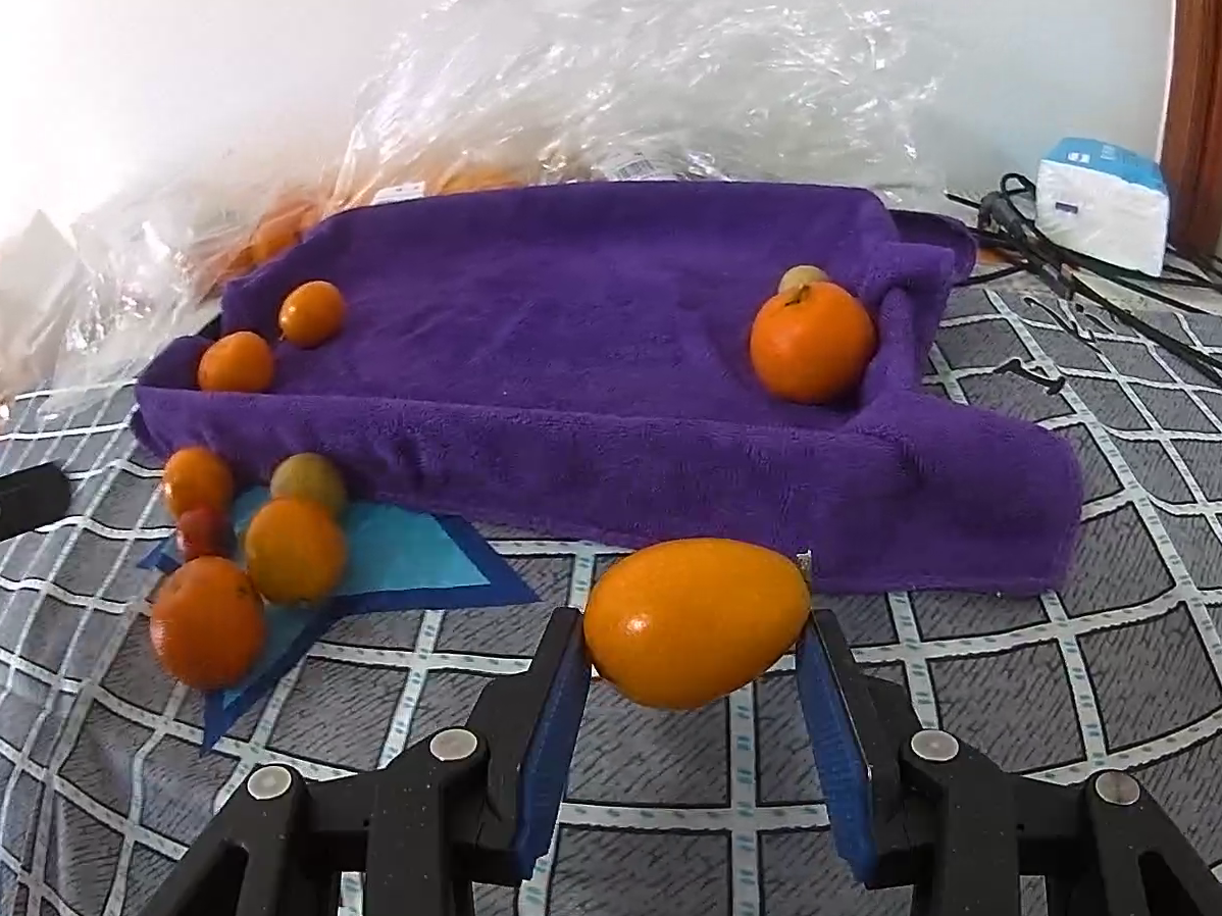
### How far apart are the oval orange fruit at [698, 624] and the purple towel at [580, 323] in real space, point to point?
They're about 19.3 cm apart.

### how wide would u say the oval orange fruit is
Around 4.1 cm across.

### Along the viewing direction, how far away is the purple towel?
Around 26.6 cm.

